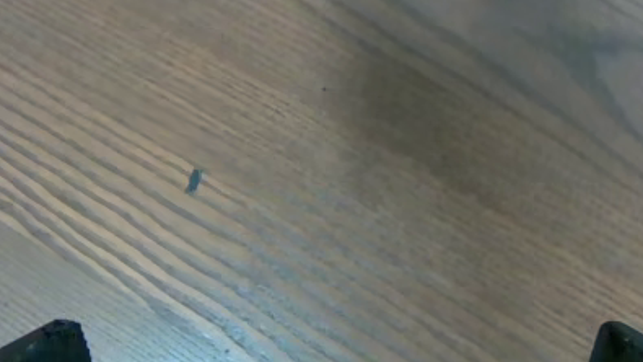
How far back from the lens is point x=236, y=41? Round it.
32 centimetres.

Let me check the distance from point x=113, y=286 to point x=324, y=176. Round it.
13 centimetres.

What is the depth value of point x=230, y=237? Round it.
30 centimetres.

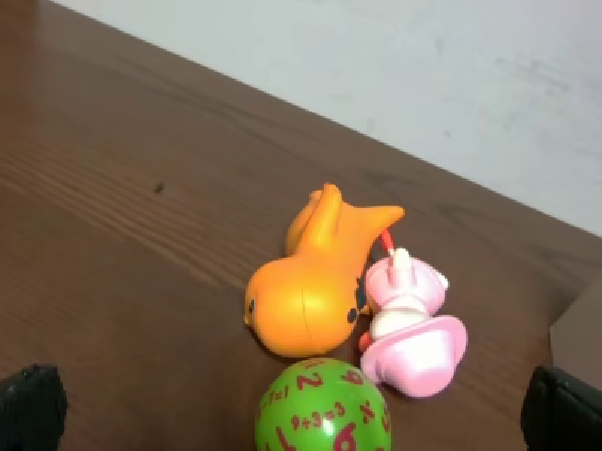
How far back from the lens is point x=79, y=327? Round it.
28 centimetres.

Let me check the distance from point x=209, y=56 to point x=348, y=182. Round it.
27 centimetres.

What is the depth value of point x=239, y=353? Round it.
30 centimetres.

